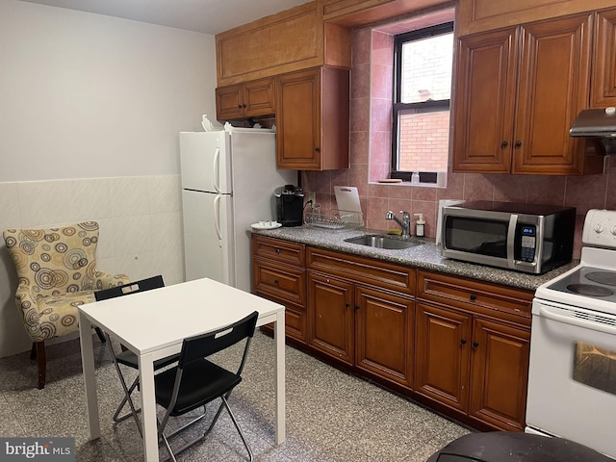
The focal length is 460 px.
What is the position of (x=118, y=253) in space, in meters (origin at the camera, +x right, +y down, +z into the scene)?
(-1.66, 0.20, 4.08)

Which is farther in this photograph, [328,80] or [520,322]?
[328,80]

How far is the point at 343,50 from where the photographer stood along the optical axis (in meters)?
3.60

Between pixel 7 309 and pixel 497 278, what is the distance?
353 centimetres

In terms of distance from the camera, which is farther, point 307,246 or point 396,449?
point 307,246

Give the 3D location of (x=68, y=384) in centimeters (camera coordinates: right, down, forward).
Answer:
(-163, 104, 316)

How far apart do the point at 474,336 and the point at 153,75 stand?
3397 mm

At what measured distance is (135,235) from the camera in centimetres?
416

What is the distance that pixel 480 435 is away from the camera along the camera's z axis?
3.91ft

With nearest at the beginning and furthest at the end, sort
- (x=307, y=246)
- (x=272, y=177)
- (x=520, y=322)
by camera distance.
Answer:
1. (x=520, y=322)
2. (x=307, y=246)
3. (x=272, y=177)

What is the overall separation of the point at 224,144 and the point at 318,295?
4.65 feet

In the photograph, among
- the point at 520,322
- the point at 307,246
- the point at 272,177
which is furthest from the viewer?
the point at 272,177

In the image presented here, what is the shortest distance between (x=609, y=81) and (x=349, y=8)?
1.77 metres

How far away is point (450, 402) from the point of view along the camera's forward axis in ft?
8.62

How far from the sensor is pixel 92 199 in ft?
12.8

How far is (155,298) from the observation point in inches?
97.7

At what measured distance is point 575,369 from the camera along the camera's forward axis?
205cm

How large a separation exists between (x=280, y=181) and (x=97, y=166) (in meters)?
1.54

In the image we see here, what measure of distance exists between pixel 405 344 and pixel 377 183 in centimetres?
135

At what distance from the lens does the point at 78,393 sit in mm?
3033

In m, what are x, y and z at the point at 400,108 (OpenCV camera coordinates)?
(0.73, -0.97, 3.67)

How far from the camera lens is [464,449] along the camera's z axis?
1.11 m
